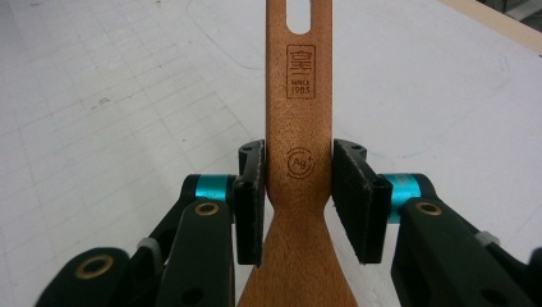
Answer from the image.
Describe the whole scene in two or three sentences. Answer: A brown wooden utensil with a slot in its handle and dark markings stamped on it sits between two black gripper fingers with shiny teal parts. Behind it is a whitish surface with faint grid lines and a few marks. A light brown edge shows in the top right corner.
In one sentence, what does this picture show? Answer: The picture shows a wooden kitchen utensil, likely a spatula, between the black fingers of a gripper above a whitish surface.
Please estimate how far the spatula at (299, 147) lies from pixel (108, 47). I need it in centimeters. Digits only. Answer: 26.1
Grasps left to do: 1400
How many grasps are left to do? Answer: 1400 grasps
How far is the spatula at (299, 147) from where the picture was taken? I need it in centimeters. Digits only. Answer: 9.0
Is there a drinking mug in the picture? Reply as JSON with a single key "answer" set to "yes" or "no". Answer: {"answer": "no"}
